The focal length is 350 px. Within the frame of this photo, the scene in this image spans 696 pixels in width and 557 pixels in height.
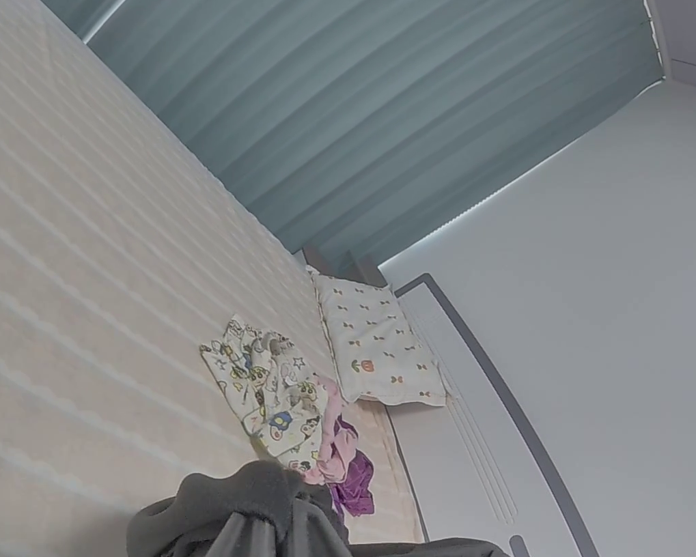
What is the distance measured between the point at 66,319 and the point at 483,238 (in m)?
1.750

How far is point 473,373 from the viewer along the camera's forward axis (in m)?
1.259

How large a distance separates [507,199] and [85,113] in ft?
6.108

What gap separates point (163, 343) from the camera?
1.568 ft

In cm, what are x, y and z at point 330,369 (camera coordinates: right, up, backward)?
(-5.0, -28.6, -109.4)

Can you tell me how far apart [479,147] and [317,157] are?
846mm

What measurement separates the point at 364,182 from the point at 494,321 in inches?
35.42

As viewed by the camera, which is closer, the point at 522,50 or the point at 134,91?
the point at 134,91

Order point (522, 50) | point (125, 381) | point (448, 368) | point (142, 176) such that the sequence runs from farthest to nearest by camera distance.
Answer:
1. point (522, 50)
2. point (448, 368)
3. point (142, 176)
4. point (125, 381)

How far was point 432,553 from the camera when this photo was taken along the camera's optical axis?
6.74 inches

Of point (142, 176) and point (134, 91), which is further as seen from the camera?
point (134, 91)

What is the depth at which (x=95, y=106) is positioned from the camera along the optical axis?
0.711 m

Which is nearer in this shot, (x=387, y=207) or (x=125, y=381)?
(x=125, y=381)

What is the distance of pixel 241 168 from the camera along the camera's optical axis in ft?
5.221

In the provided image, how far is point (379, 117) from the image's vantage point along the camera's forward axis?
1.617 meters

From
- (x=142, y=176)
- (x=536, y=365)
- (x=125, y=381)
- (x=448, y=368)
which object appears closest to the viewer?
(x=125, y=381)

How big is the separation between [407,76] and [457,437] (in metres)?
1.498

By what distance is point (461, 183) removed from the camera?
190.0 centimetres

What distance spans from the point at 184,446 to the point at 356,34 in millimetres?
1634

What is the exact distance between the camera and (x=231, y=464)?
450 mm

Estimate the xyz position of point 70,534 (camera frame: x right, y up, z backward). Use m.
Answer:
(-0.235, -0.221, -0.197)

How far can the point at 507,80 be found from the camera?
1.634 m

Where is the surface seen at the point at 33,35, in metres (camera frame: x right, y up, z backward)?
(-0.766, 0.681, -0.602)
